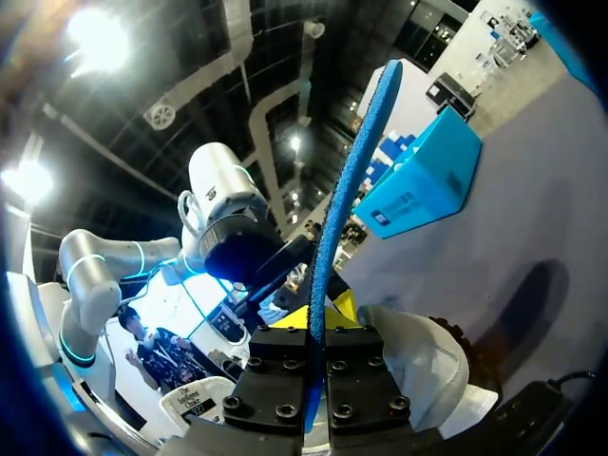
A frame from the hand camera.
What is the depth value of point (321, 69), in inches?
Approximately 190.9 in.

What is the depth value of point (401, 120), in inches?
Approximately 189.1 in.

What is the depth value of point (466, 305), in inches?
Approximately 6.4 in.

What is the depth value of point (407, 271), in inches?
Approximately 13.9 in.

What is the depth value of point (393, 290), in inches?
Approximately 13.5 in.

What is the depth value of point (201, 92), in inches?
Approximately 126.5 in.

